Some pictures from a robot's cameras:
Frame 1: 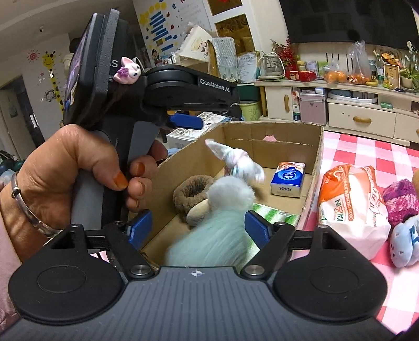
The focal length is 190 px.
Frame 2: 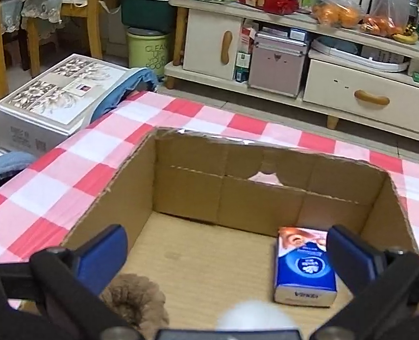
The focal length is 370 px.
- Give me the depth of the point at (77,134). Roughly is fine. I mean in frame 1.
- The point at (77,134) sits about 5 inches away.
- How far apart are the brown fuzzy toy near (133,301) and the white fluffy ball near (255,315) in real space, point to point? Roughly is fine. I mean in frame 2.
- Somewhere around 4 inches.
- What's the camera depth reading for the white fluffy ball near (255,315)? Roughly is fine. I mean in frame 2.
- Close to 10 inches.
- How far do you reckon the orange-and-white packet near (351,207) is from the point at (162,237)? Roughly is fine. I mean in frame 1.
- Just about 11 inches.
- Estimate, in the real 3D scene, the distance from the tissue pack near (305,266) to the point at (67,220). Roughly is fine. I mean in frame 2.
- ~8 inches
